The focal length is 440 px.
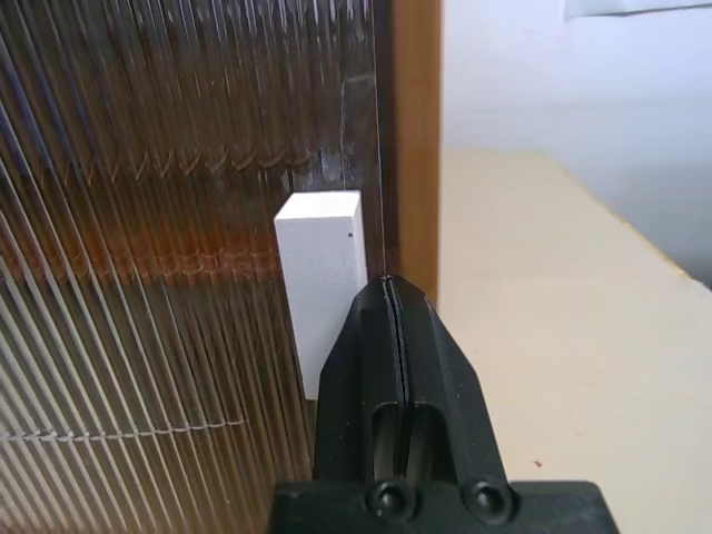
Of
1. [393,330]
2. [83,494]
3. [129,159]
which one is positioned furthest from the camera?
[83,494]

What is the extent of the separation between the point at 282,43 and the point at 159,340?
3.73 inches

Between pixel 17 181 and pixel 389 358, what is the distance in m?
0.115

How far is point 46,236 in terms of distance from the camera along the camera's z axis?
0.124 m

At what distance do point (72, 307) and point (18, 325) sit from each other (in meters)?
0.023

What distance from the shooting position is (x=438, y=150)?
0.339 ft

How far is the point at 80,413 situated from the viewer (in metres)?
0.155

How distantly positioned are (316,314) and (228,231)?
36mm

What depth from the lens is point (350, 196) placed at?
101 millimetres

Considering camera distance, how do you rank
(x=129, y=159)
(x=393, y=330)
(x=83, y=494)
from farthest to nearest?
(x=83, y=494) → (x=129, y=159) → (x=393, y=330)

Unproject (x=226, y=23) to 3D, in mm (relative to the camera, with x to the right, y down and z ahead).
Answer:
(-27, -53, 96)

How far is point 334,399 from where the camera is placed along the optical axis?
0.070 meters

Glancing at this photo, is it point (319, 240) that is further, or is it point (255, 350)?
point (255, 350)

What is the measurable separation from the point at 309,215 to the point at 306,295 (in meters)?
0.018

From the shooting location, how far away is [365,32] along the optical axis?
0.308 feet

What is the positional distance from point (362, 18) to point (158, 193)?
6.7 cm

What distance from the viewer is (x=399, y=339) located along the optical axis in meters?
0.078

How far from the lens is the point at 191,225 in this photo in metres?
0.119

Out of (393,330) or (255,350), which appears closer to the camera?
(393,330)

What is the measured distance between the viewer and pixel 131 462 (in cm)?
16.5

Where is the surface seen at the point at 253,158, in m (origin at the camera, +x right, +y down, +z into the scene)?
(-0.024, -0.027, 0.108)

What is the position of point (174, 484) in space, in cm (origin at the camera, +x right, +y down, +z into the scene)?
(-6.8, 8.5, 16.9)
